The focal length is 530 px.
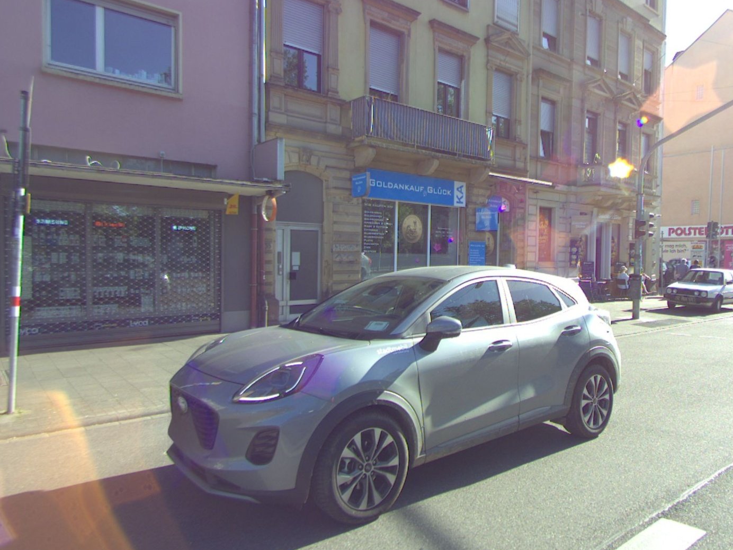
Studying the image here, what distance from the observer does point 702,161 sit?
45634mm

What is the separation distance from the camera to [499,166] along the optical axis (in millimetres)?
16141

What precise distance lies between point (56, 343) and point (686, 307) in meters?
18.1

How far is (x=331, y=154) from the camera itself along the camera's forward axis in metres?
12.6

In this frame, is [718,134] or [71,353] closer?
[71,353]

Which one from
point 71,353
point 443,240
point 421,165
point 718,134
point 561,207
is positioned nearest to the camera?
point 71,353

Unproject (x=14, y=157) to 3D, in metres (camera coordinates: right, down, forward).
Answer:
(-5.87, -1.89, 9.07)

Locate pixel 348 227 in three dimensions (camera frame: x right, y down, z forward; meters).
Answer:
(-0.41, -1.13, 12.94)

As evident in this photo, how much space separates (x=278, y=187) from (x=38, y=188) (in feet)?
12.9

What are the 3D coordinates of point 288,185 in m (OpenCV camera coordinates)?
(-1.49, -1.69, 10.29)

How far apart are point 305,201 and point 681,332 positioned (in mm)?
9301

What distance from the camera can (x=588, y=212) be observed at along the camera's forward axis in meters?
18.4

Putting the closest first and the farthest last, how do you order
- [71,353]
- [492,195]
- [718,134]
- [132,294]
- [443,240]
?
[71,353]
[132,294]
[492,195]
[443,240]
[718,134]

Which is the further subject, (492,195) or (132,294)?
(492,195)

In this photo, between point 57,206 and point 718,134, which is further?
point 718,134

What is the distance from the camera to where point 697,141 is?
4607 centimetres

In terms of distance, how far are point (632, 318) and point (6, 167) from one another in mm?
14507

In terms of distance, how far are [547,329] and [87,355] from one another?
7.24 metres

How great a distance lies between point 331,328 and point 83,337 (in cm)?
737

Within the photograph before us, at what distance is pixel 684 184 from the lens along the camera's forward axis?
4708cm

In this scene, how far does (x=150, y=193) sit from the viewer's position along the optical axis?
32.4ft

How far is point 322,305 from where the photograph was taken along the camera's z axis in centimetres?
475

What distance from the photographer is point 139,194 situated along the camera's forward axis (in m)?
9.75
